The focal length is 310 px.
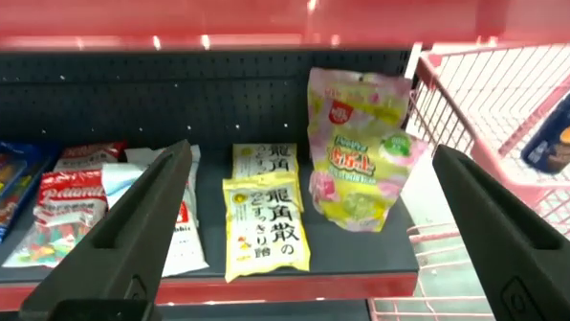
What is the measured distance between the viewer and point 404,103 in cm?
50.3

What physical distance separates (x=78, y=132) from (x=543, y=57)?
2.918 feet

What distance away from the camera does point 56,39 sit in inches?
7.07

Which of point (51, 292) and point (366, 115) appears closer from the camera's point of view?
point (51, 292)

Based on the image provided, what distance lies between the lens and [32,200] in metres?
0.553

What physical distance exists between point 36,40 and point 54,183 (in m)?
0.449

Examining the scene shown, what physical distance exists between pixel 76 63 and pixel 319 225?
47.6 centimetres

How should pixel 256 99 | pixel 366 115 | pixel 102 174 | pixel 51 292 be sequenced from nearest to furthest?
pixel 51 292 < pixel 366 115 < pixel 102 174 < pixel 256 99

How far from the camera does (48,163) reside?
1.956ft

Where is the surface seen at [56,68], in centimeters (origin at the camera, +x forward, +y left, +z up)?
(52.1, 37.4, 15.0)

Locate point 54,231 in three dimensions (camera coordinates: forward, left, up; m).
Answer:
(0.482, 0.354, -0.109)

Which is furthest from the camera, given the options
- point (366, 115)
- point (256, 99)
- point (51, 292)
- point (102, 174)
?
point (256, 99)

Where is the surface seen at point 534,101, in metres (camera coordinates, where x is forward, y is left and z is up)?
(0.634, -0.509, 0.121)

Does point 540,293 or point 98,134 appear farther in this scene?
point 98,134

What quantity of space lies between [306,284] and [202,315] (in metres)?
0.438

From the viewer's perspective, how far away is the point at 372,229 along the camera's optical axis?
1.649ft

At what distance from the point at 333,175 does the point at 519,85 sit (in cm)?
43.8

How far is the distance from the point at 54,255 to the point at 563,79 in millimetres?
942

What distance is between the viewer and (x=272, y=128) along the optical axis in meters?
0.611

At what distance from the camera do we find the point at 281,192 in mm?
536

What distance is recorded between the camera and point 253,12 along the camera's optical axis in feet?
0.577

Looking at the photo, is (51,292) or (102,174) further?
(102,174)

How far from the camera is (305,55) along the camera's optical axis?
0.512 m
